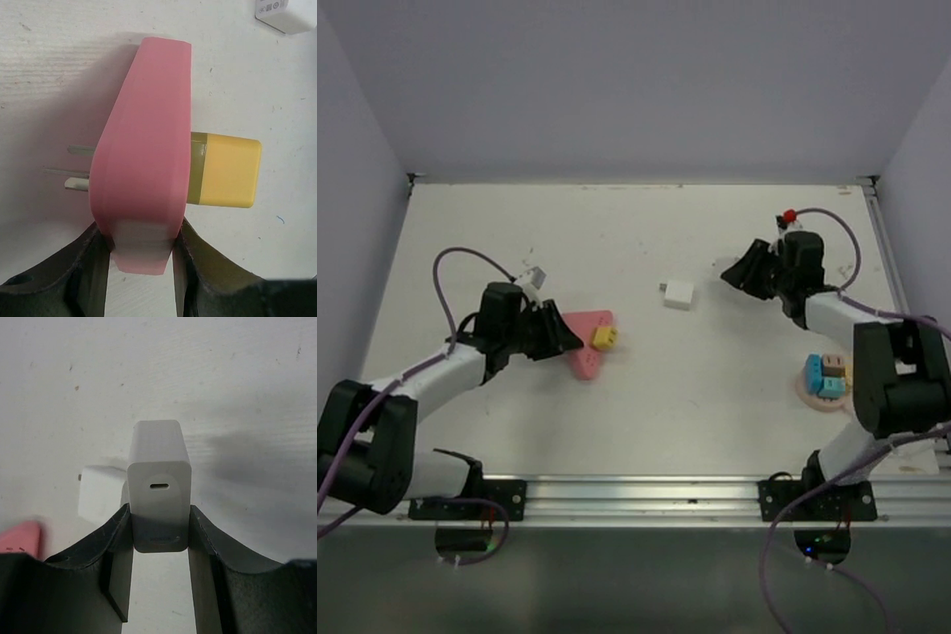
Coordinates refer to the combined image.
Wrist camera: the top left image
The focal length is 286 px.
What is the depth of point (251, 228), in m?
0.304
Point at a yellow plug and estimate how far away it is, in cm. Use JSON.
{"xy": [227, 172], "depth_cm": 15.9}
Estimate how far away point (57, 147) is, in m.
0.165
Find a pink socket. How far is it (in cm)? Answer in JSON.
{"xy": [143, 139], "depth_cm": 9.3}
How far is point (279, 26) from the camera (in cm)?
26.6
